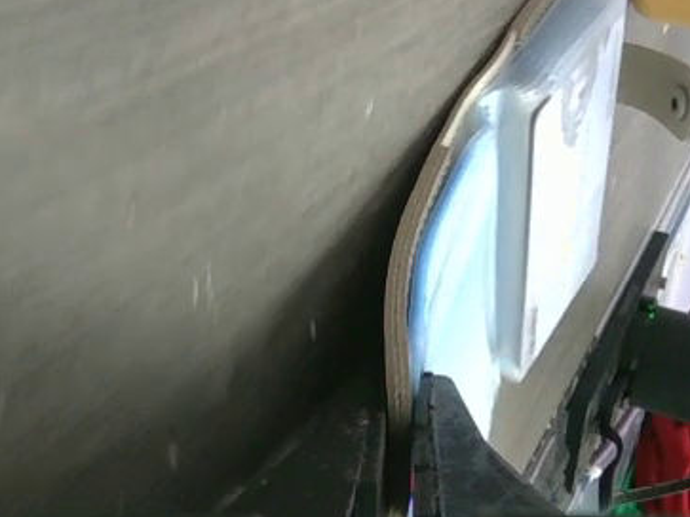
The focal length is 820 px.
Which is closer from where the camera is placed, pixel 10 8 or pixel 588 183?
pixel 10 8

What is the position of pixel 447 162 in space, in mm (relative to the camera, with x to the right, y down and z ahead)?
(20, -19, 159)

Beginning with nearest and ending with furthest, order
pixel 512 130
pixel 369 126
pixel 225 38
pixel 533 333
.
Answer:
pixel 225 38 < pixel 369 126 < pixel 512 130 < pixel 533 333

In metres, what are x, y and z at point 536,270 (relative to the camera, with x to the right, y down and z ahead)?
(0.046, 0.003, 0.194)

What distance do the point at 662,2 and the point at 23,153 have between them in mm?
225

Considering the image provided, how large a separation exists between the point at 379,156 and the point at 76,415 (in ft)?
0.239

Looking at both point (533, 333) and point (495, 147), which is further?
point (533, 333)

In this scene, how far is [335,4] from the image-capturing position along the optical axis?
0.120 m

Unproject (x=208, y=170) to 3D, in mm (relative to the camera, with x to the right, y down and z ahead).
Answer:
(-17, -11, 104)

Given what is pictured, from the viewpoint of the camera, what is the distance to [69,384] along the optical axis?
9.2 cm

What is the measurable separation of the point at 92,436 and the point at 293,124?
0.050 metres

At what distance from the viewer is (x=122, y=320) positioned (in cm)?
9.6

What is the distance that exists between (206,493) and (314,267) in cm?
3.9

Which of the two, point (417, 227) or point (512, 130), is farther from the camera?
point (512, 130)

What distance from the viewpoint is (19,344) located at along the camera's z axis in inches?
3.30

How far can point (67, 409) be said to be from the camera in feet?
0.302

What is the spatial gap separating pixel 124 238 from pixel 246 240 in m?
0.024

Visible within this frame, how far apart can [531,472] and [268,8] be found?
0.964ft

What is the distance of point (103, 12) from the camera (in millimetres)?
83

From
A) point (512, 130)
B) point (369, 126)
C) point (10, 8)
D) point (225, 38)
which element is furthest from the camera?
point (512, 130)

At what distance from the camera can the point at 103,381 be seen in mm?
96

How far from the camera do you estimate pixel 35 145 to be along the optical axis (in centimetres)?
8.0

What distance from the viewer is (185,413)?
0.112 m
